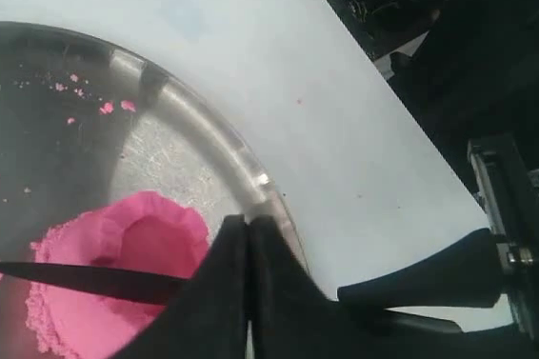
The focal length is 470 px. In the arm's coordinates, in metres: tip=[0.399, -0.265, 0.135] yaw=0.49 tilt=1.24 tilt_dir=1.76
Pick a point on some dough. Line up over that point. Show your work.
Dough: pixel (97, 317)
Going straight down, the gripper lands at: (70, 353)
Error right in the image ≈ 0.003 m
Error up in the image ≈ 0.010 m
Image right, in the arm's axes = (cos(yaw), sin(yaw)) = (cos(0.49), sin(0.49)) = (0.882, 0.471)
Image up, in the arm's axes = (-sin(yaw), cos(yaw)) = (-0.471, 0.882)
Move = error right * image right + error up * image up = 0.003 * (0.882, 0.471) + 0.010 * (-0.471, 0.882) = (-0.002, 0.010) m
New position = tip + move = (0.399, -0.265) + (-0.002, 0.010) = (0.397, -0.255) m
Distance to move = sqrt((-0.002)^2 + 0.010^2) = 0.010 m
Lined up before moving (within 0.02 m)? 0.010 < 0.02, so yes
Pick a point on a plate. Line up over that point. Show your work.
Plate: pixel (187, 112)
Going straight down, the gripper lands at: (70, 353)
Error right in the image ≈ 0.035 m
Error up in the image ≈ 0.144 m
Image right, in the arm's axes = (cos(yaw), sin(yaw)) = (cos(0.49), sin(0.49)) = (0.882, 0.471)
Image up, in the arm's axes = (-sin(yaw), cos(yaw)) = (-0.471, 0.882)
Move = error right * image right + error up * image up = 0.035 * (0.882, 0.471) + 0.144 * (-0.471, 0.882) = (-0.037, 0.143) m
New position = tip + move = (0.399, -0.265) + (-0.037, 0.143) = (0.362, -0.122) m
Distance to move = sqrt((-0.037)^2 + 0.143^2) = 0.148 m
Lined up before moving (within 0.02 m)? 0.148 >= 0.02, so no
